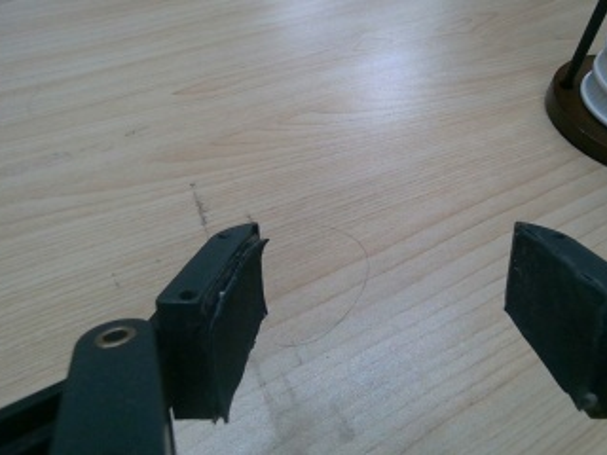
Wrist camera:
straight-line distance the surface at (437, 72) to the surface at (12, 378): 10.9 inches.
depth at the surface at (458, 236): 7.5 inches.
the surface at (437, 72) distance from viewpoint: 10.6 inches.
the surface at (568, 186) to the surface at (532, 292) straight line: 6.0 inches.
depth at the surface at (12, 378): 6.5 inches.
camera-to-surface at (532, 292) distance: 3.4 inches.
